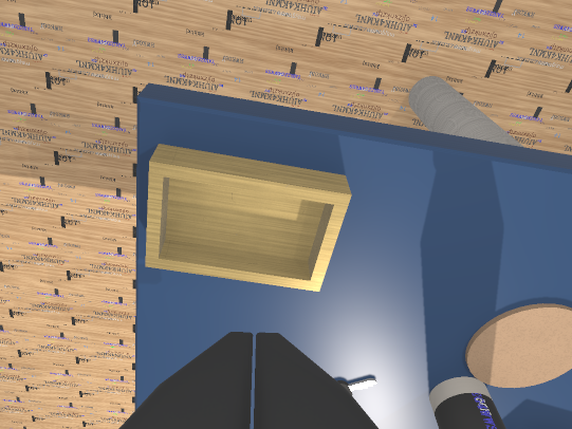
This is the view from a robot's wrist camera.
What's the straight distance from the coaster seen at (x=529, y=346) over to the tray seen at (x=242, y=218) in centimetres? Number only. 24.1
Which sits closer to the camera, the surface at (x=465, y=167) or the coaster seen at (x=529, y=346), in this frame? surface at (x=465, y=167)
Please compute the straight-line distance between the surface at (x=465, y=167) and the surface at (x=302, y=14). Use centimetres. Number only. 77.6
